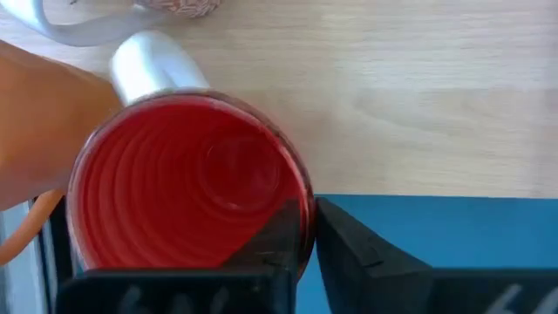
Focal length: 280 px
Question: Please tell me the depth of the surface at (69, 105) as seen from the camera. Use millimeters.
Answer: About 143 millimeters from the camera.

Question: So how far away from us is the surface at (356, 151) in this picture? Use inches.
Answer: About 7.5 inches.

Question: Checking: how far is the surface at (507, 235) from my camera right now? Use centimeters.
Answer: The camera is 23.6 centimeters from the surface at (507, 235).

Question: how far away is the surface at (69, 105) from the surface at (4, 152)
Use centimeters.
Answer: Straight line: 4.1 centimeters.

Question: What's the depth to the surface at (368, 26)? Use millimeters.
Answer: About 178 millimeters.

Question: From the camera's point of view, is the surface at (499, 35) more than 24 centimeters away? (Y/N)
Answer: N

